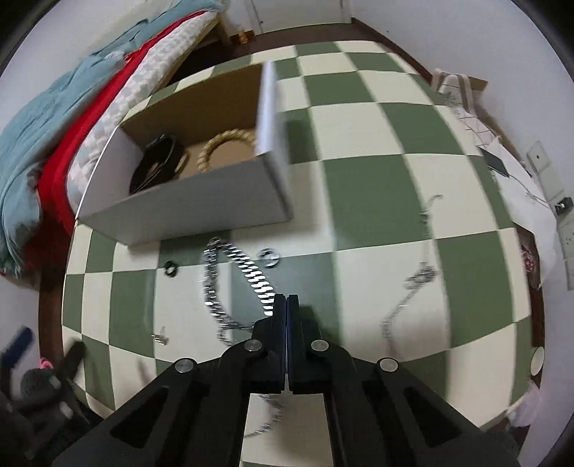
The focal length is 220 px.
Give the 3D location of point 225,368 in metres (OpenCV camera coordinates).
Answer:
(-0.021, 0.042, 0.065)

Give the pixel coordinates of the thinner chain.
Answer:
(412, 283)

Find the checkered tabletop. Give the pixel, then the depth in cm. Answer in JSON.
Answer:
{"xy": [377, 179], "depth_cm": 16.1}

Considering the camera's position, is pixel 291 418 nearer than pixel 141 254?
Yes

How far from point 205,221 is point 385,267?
0.131 metres

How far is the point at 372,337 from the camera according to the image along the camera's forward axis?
12.5 centimetres

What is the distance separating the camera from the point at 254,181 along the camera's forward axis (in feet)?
0.378

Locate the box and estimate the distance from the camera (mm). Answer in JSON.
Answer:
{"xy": [201, 212], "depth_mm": 142}

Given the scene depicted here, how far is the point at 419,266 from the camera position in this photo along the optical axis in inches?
5.24

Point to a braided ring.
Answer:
[229, 145]

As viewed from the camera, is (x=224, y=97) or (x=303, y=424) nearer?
(x=303, y=424)

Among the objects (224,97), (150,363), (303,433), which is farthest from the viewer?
(224,97)

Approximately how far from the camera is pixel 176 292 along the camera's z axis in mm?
163

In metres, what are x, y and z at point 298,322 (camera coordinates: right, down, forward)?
(0.006, 0.035, 0.095)

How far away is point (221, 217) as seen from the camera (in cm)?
15.2

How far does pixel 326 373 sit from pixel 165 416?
5.5 centimetres

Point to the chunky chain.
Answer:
[250,276]

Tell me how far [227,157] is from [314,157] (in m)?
0.083

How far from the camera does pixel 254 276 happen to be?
15.5cm

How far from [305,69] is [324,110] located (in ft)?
0.374

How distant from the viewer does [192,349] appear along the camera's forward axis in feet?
0.475

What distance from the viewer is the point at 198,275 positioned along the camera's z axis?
0.164 m
